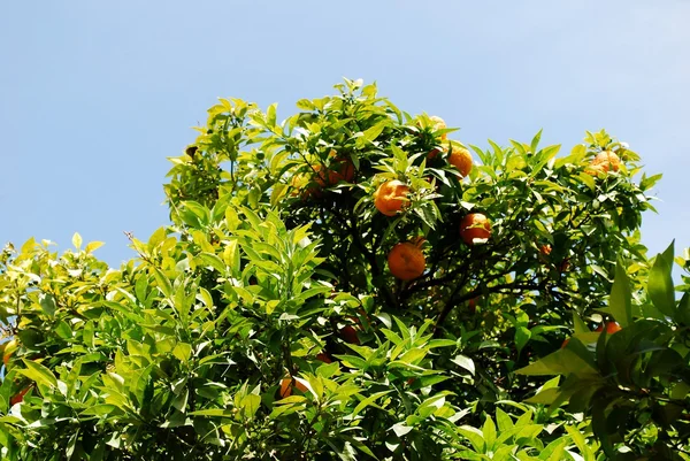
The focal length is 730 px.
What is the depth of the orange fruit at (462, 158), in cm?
336.1
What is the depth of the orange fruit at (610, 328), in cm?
333.8
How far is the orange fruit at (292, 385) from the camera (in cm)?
242.5
